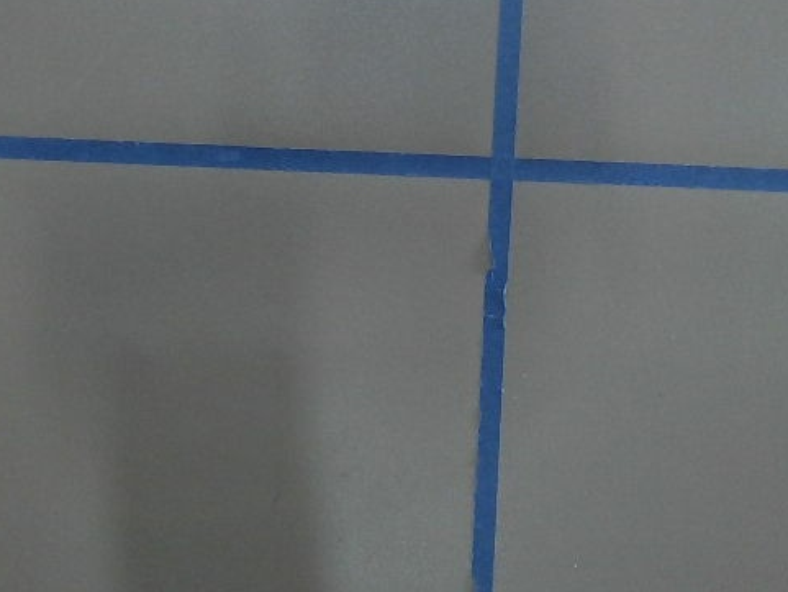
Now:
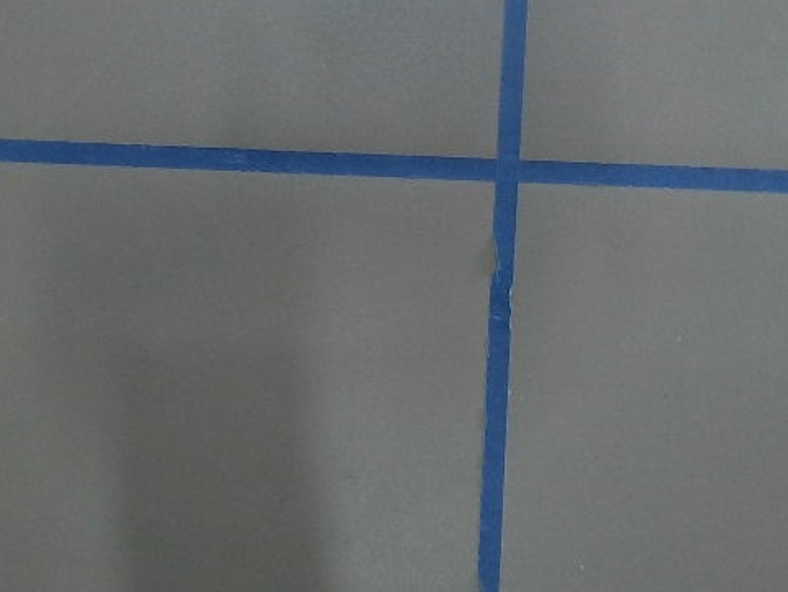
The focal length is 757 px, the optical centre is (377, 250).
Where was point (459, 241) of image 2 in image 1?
[454, 240]
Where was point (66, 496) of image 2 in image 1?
[59, 494]
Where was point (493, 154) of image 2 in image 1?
[489, 153]
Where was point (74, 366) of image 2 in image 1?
[67, 364]
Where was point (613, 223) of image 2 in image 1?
[608, 222]
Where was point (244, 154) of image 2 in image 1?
[239, 152]
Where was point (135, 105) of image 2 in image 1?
[129, 102]
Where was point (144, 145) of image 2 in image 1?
[139, 142]
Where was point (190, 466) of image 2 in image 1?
[184, 464]
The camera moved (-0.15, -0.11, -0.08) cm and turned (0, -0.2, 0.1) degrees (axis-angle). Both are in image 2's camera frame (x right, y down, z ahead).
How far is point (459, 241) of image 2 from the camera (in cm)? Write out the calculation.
Same point in image 1: (454, 240)
Lens distortion: small
Corrected for the turn = (454, 240) rotated by (0, 0.2, -0.1) degrees = (457, 240)
Disparity in x = 457 - 459 = -2 px, too small to triangulate
Depth by eye ~ 33.8 cm
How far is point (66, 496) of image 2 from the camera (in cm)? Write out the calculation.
Same point in image 1: (59, 494)
Lens distortion: small
Corrected for the turn = (59, 494) rotated by (0, 0.2, -0.1) degrees = (63, 494)
Disparity in x = 63 - 66 = -3 px, too small to triangulate
Depth by eye ~ 34.3 cm
